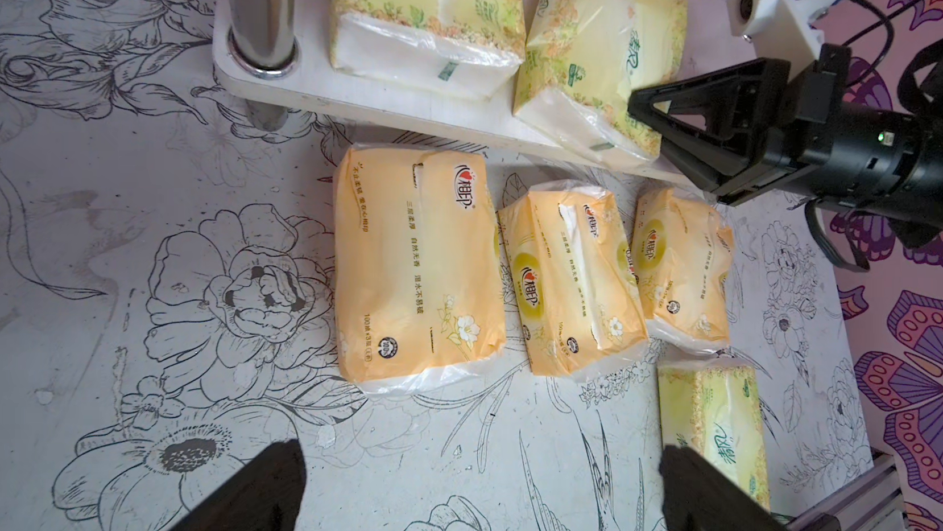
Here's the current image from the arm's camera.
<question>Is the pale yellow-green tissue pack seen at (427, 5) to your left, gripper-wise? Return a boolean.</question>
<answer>true</answer>
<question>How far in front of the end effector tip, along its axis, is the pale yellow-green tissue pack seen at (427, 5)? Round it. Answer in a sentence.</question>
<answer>Measured along the approach axis, the fingertips are short of the pale yellow-green tissue pack seen at (427, 5) by 6 in.</answer>
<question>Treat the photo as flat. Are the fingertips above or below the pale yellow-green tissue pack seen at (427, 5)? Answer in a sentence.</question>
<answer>In the photo, the fingertips are below the pale yellow-green tissue pack seen at (427, 5).</answer>
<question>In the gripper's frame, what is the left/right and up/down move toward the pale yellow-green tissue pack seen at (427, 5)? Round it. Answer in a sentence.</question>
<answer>Move the gripper 1 in to the left and 4 in up.</answer>
